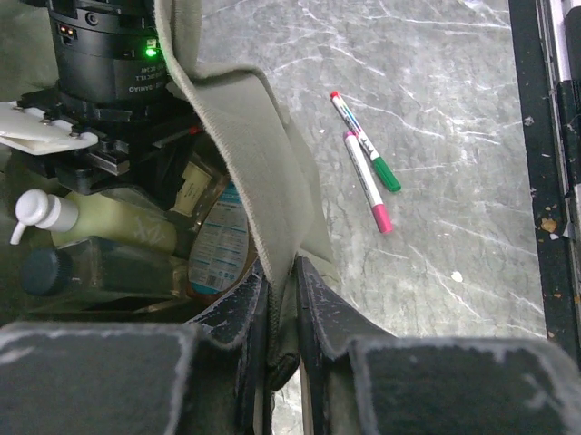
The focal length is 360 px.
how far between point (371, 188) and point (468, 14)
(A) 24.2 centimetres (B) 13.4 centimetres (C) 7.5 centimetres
A
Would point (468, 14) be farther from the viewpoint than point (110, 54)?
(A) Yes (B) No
A
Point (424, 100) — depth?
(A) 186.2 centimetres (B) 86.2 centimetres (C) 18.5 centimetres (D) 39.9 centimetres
D
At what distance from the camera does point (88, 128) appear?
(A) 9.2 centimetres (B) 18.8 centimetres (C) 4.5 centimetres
B
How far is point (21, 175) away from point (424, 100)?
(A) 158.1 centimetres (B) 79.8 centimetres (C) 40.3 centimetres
C
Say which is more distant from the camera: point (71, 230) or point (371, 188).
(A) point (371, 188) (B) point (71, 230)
A
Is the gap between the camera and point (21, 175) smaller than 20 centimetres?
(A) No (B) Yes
A
